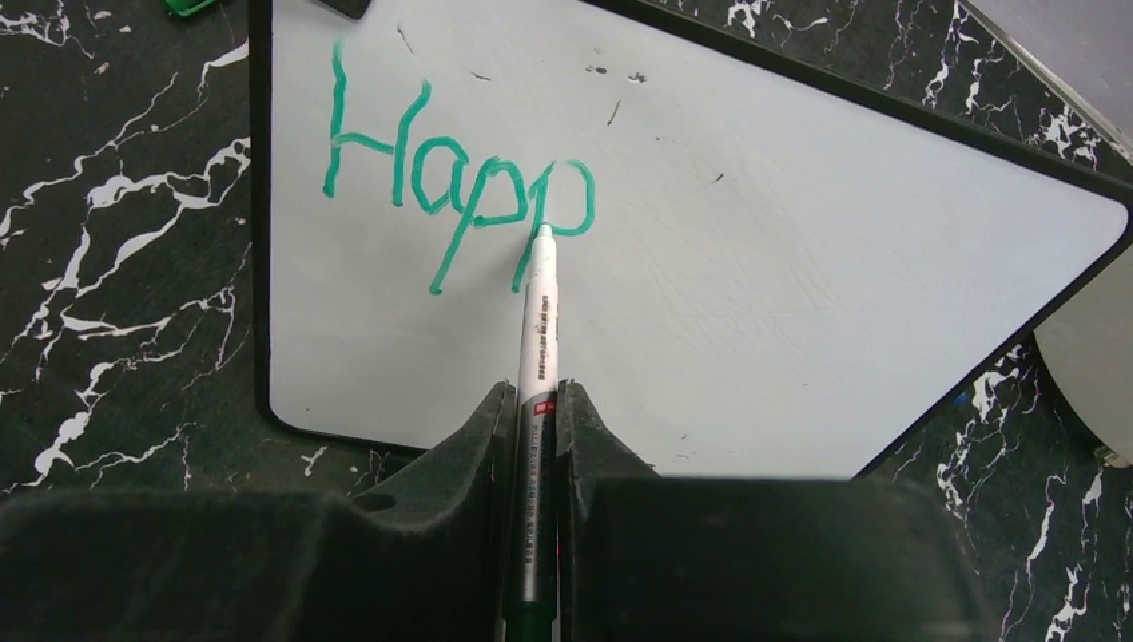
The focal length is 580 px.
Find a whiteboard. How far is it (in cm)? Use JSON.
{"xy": [813, 254], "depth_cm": 20.9}
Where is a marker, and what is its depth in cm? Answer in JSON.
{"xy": [532, 538], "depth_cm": 11.1}
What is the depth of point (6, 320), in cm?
25.3
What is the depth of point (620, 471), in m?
0.090
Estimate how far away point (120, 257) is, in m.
0.270
